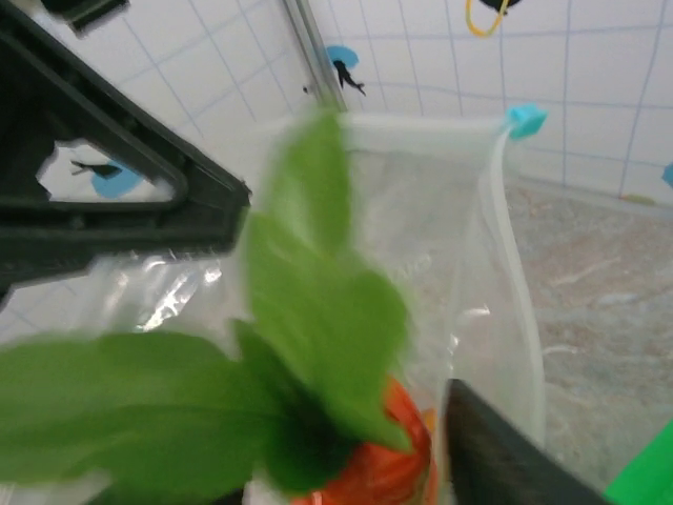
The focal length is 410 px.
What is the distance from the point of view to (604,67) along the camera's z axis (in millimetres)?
432

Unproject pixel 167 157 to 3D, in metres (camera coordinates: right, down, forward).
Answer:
(-0.039, -0.022, 0.094)

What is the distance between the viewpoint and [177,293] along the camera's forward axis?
0.661m

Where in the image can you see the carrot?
[393,457]

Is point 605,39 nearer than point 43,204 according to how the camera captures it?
No

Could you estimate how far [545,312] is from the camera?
1.388 ft

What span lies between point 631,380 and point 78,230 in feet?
1.389

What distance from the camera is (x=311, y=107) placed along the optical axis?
0.767m

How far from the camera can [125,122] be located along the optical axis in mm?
92

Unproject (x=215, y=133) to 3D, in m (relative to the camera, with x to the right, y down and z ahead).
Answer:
(-0.200, -0.191, 0.654)

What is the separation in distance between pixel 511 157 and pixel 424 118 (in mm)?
154

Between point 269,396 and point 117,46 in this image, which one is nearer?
point 269,396

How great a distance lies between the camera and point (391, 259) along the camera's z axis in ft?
1.806

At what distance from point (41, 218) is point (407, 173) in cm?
63.0

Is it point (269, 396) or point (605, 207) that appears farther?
point (605, 207)

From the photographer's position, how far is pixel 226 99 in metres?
0.648

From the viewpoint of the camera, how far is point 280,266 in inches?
2.83

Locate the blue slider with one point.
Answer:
(523, 119)

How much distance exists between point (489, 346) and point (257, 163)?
1.636 feet
